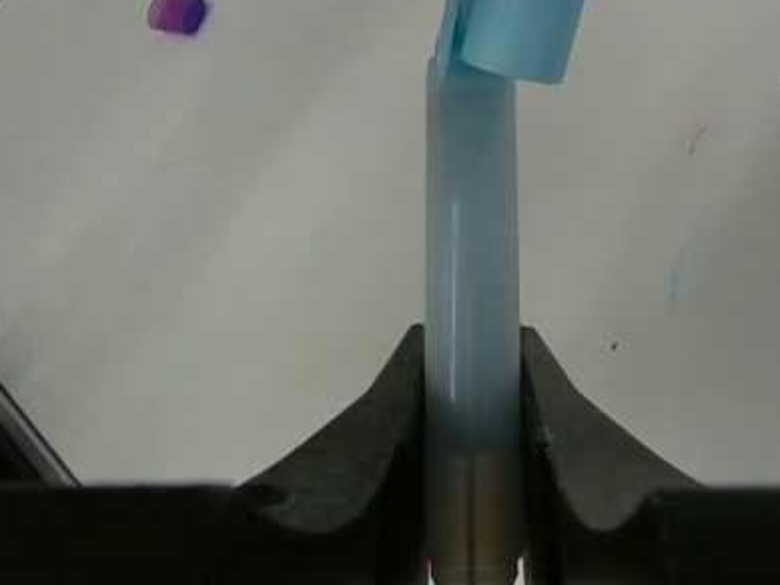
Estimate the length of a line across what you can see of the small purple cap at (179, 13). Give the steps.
True size ~ 3.4 cm
Edges: (150, 7), (203, 18)
Apparent size = sqrt((203 - 150)**2 + (18 - 7)**2) = 54 px
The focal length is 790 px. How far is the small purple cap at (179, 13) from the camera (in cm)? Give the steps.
Depth = focal length * true size / apparent size = 790 * 3.4 / 54 = 49.7 cm
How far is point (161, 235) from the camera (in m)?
0.437
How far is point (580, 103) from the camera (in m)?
0.369
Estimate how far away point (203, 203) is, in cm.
43.4
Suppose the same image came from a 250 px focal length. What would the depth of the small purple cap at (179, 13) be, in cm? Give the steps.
Depth = focal length * true size / apparent size = 250 * 3.4 / 54 = 15.7 cm
